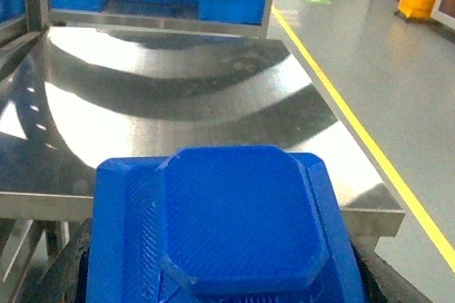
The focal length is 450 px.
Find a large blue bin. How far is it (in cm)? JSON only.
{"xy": [225, 283], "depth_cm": 6.3}
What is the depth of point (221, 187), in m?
0.075
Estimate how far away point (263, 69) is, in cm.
89.2
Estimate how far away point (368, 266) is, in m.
0.078
